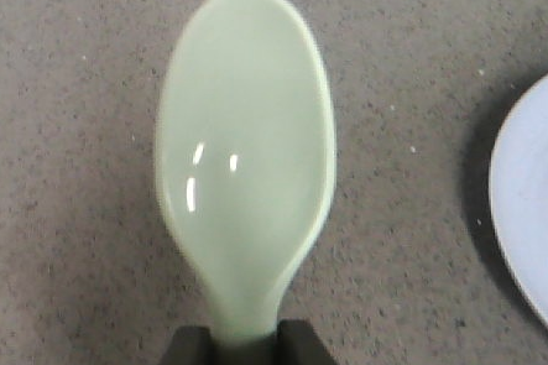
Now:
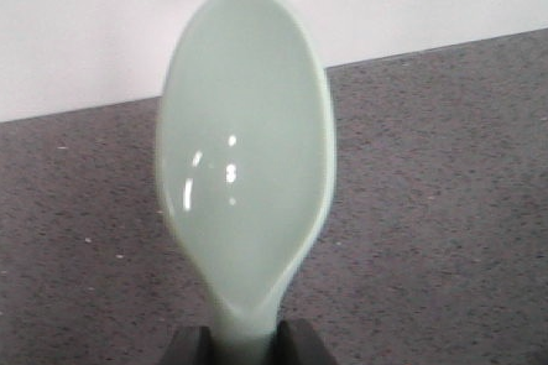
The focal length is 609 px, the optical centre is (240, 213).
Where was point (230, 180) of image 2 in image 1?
moved
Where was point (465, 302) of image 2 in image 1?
[425, 51]
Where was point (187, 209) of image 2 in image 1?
moved
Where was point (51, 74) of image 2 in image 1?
out of view
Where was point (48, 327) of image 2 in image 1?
[49, 89]
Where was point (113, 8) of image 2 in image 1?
out of view
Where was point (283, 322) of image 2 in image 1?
on the gripper
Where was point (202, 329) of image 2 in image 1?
on the gripper
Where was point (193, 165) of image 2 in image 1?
moved
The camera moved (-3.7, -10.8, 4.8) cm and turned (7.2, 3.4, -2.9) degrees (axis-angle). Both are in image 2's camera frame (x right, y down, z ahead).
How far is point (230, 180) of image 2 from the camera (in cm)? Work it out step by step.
Match in image 1: it moved, so can't triangulate
Depth ≈ 11.4 cm
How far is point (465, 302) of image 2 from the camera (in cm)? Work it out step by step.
Match in image 1: (425, 51)
Lens distortion: small
With the camera's turn undone = (425, 51) rotated by (-7.2, -3.4, 2.9) degrees = (388, 141)
Shift in y = 141 - 302 = -161 px
Pixels from centre = 141 - 213 = -72 px
Depth = (focal length × move down - pixels from centre × move ahead) / shift = (609 × (-10.8) - (-72) × 4.8) / (-161) = (-6577.2 - (-345.6)) / (-161) = -6231.6 / (-161) = 38.7 cm
